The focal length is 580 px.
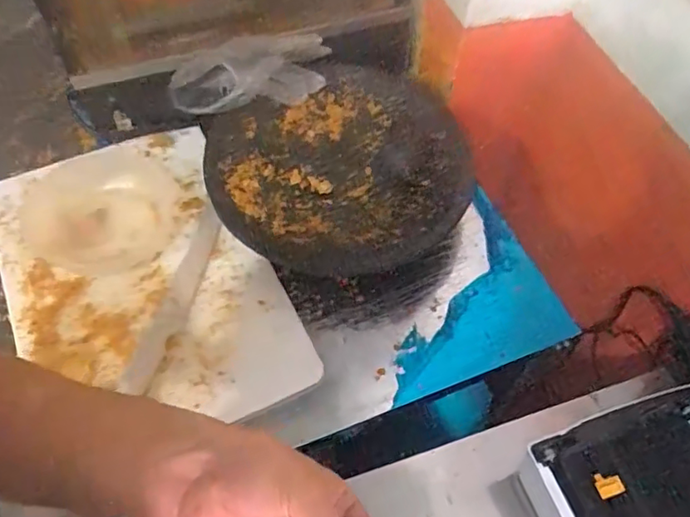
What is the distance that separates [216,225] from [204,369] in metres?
0.197

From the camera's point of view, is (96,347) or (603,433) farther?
(96,347)

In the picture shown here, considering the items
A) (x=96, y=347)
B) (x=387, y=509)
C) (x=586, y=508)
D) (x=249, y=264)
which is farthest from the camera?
(x=249, y=264)

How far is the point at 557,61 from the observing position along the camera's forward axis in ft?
2.471

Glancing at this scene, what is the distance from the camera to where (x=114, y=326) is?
2.205 feet

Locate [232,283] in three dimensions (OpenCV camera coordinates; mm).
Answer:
(-137, 30, 704)

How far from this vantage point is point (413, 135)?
0.773 m

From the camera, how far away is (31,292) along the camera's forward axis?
67.4cm

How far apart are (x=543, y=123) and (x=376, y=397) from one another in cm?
45.0

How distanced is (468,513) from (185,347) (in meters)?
0.350

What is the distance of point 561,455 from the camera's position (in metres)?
0.532

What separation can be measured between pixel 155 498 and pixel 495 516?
38.9 centimetres

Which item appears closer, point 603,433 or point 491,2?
point 603,433

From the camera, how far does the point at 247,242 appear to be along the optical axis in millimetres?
695

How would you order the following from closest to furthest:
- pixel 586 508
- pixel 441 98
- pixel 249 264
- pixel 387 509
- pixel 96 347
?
pixel 586 508 → pixel 387 509 → pixel 96 347 → pixel 249 264 → pixel 441 98

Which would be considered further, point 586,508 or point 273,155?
point 273,155

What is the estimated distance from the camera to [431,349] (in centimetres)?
66.7

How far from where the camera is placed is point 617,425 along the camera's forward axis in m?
0.540

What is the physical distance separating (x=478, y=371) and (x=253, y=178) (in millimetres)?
359

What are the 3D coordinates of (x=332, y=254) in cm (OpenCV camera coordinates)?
(-1.5, -0.5, 70.1)

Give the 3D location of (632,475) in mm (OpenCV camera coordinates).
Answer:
(259, 195, 520)

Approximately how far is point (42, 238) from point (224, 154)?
0.258 m

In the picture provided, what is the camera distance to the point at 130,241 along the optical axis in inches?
28.62
